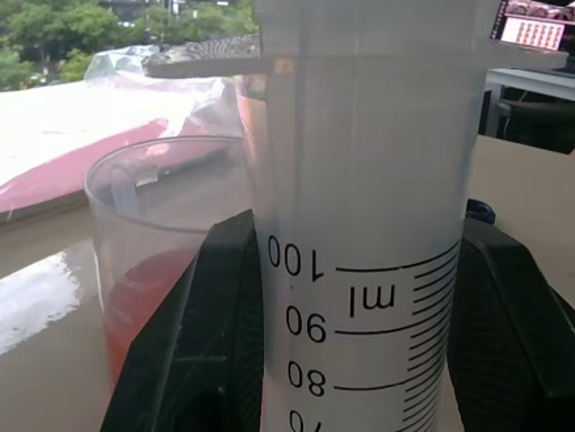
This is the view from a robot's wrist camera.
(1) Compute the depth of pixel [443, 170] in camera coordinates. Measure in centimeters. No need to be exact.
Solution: 7 cm.
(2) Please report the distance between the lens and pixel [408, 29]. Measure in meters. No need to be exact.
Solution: 0.06 m.
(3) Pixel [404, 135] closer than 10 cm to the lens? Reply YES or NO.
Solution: YES.
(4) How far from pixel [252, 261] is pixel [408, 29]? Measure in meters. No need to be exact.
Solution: 0.04 m.
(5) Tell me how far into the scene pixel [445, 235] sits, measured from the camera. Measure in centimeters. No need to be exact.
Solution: 7 cm.
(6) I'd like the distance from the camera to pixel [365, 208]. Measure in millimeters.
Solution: 69 mm.
